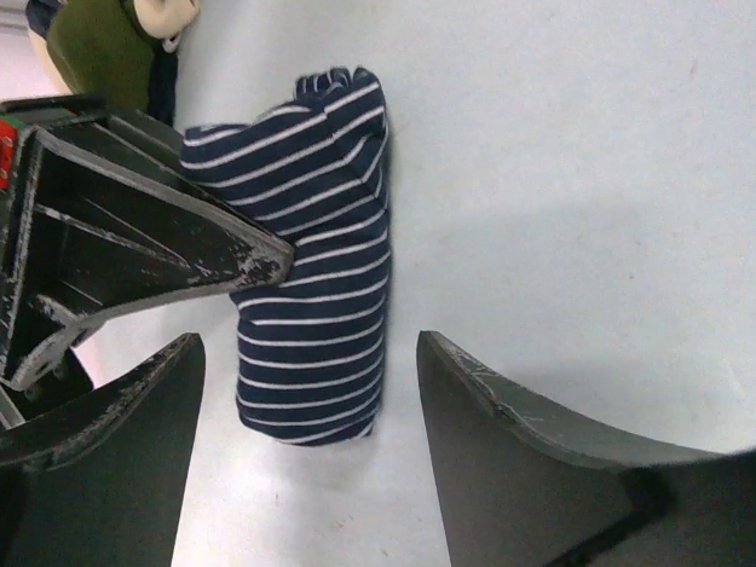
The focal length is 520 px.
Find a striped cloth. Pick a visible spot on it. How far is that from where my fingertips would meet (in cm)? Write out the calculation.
Where the fingertips would meet: at (310, 344), depth ~ 14.9 cm
Striped cloth: at (292, 167), depth ~ 14.8 cm
Ahead = object depth - fingertip depth = 14.8 - 14.9 = -0.1 cm
Right of the fingertips ~ -0.5 cm
Down from the fingertips ~ -5.0 cm
Distance = sqrt(ahead**2 + right**2 + down**2) = sqrt((-0.1)**2 + (-0.5)**2 + (-5.0)**2) = 5.0 cm
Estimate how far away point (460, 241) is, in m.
0.14
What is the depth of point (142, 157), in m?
0.16
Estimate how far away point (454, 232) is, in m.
0.15
